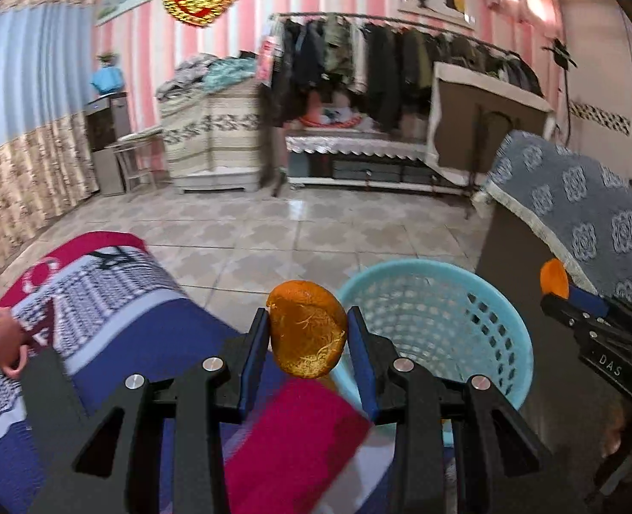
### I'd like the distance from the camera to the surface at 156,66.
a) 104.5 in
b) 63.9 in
b)

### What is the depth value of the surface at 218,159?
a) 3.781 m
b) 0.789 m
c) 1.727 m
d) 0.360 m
c)

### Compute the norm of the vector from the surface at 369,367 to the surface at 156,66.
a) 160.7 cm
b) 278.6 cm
b)

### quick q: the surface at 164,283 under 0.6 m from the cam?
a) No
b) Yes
b)

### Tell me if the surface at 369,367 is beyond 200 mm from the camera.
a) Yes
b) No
b)

